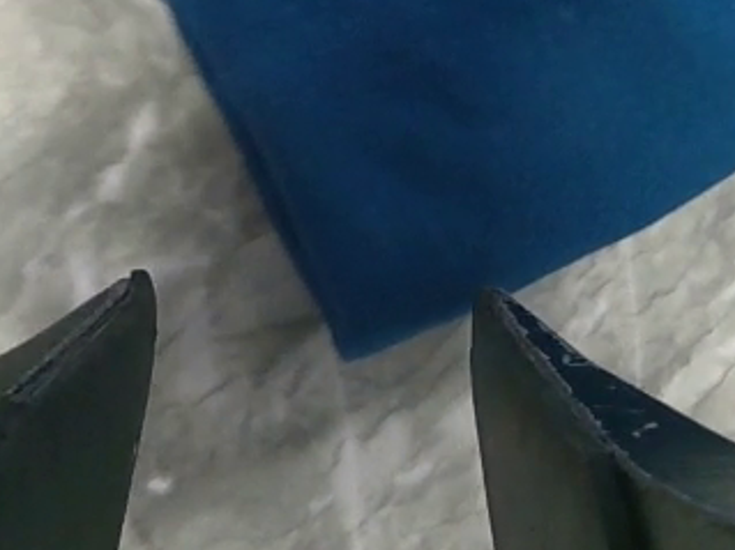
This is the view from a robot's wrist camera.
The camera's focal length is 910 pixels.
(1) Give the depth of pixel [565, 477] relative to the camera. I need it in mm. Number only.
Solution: 86
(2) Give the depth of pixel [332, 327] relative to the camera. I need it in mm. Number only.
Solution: 170
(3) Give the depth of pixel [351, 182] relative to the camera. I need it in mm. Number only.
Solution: 159
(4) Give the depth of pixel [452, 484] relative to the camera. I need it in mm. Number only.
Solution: 186
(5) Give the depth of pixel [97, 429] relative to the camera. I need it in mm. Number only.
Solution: 117
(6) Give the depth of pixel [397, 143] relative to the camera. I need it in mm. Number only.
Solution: 159
